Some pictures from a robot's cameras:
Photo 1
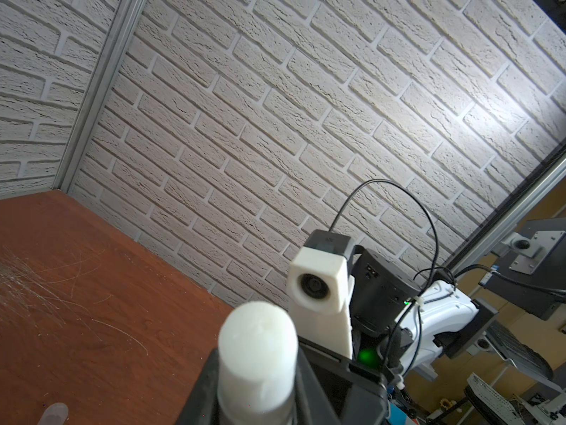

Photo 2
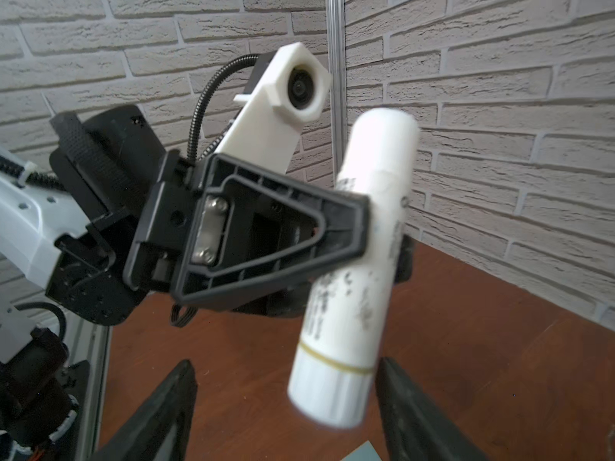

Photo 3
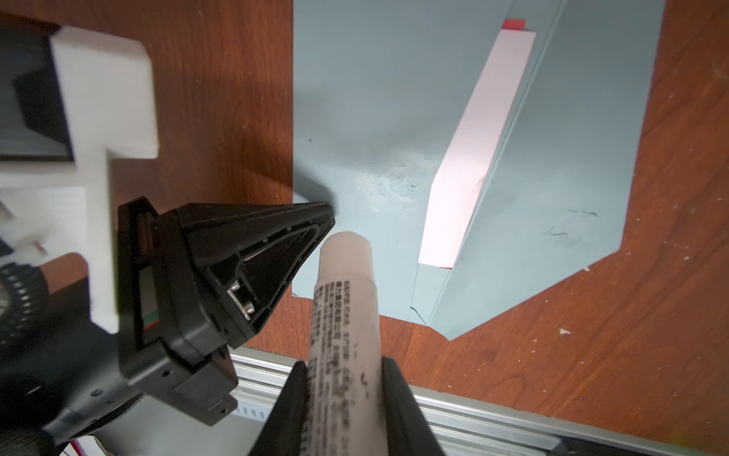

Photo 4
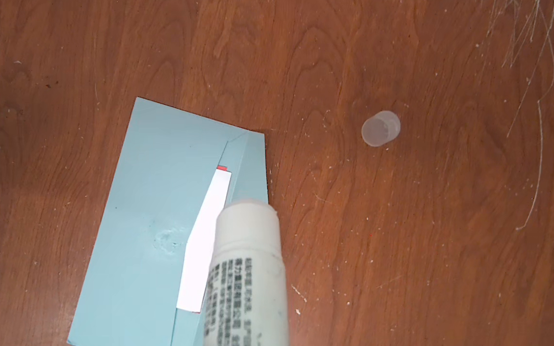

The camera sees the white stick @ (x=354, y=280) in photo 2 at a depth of 7.6 cm.
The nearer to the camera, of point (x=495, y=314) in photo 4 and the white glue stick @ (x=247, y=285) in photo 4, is the white glue stick @ (x=247, y=285) in photo 4.
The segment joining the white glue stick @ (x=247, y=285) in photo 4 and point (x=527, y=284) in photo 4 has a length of 33.4 cm.
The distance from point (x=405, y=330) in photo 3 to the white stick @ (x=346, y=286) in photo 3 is 14.7 cm.
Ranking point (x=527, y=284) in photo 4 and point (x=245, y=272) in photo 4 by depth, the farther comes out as point (x=527, y=284) in photo 4.
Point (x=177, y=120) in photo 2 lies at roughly 56.2 cm from the camera.
